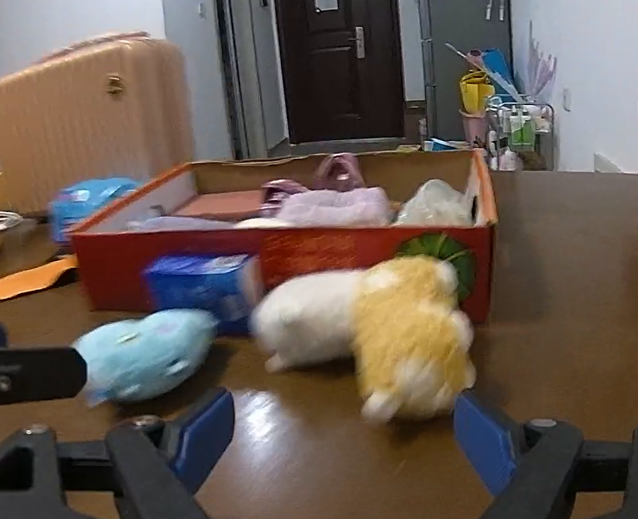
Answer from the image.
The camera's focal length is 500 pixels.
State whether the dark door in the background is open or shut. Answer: Shut
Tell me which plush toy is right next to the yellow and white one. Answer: The white plush toy is right next to it.
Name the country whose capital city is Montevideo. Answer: Uruguay
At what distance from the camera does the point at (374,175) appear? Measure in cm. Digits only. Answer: 50.8
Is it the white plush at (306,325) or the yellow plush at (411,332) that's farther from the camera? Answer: white plush
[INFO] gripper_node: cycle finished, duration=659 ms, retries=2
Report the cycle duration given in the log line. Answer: 659 ms
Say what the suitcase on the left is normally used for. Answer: It is used for carrying clothes and belongings when travelling.
